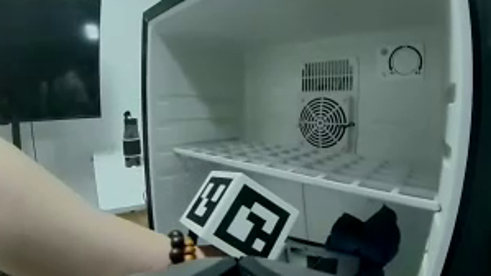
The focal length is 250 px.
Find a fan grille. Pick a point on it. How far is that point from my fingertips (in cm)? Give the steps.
Where the fingertips would meet: pixel (225, 252), depth ≈ 10.7 cm
Fan grille: pixel (324, 119), depth ≈ 38.1 cm
Forward = object depth − fingertip depth = 38.1 − 10.7 = 27.4 cm
Right of the fingertips ≈ 13.9 cm
Down from the fingertips ≈ -8.0 cm
Total distance = √(forward² + right² + down²) = √(27.4² + 13.9² + (-8.0)²) = 31.7 cm
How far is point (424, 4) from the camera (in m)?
0.211
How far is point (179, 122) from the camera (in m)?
0.400
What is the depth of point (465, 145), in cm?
11.3
